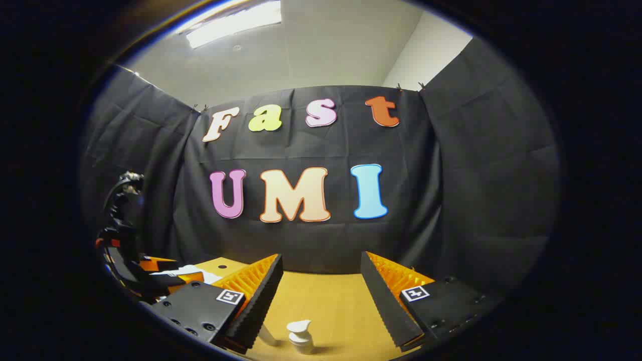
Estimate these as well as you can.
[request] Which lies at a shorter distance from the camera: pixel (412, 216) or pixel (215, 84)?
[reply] Should be pixel (412, 216).
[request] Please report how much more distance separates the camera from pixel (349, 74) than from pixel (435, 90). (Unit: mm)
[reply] About 1264 mm.
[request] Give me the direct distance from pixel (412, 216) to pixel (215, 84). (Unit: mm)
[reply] They're about 3374 mm apart.
